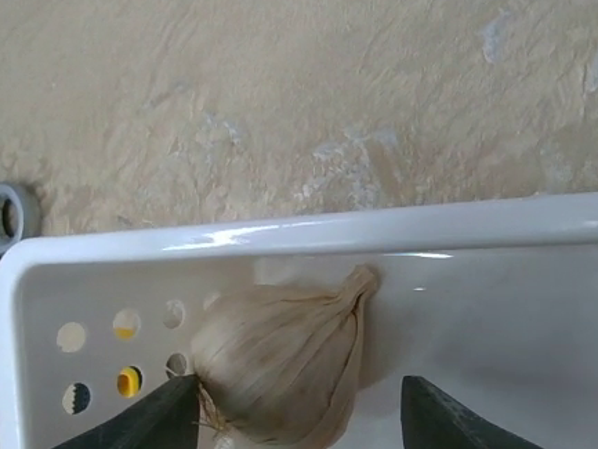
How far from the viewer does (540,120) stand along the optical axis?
0.147m

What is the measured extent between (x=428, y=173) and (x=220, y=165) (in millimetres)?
74

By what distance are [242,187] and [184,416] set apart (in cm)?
9.1

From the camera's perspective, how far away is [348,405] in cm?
14.9

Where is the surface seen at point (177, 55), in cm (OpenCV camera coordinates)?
(-4.3, -5.9, 21.2)

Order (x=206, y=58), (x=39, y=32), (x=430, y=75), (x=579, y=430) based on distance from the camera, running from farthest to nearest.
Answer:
(x=39, y=32)
(x=206, y=58)
(x=430, y=75)
(x=579, y=430)

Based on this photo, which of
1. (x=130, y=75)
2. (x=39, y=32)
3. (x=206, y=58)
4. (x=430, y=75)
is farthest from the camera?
(x=39, y=32)

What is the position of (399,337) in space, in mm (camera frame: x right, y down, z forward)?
(28, 32, 167)

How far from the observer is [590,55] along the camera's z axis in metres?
0.141

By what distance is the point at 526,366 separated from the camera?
14.8 centimetres

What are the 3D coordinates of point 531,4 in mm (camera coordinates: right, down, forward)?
(57, -54, 148)

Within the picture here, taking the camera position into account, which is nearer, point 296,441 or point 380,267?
point 296,441

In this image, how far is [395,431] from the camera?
0.169 metres

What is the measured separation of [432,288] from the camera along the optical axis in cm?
16.1

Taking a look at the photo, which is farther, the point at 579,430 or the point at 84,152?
the point at 84,152

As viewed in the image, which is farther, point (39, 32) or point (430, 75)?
point (39, 32)

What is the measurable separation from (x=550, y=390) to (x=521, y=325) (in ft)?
0.056

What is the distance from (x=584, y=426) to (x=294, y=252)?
0.096 metres

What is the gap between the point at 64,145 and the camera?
0.818ft

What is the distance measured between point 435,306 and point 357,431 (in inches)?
1.84

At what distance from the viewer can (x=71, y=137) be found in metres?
0.247

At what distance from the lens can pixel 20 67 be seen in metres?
0.263

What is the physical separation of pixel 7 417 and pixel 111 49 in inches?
5.82
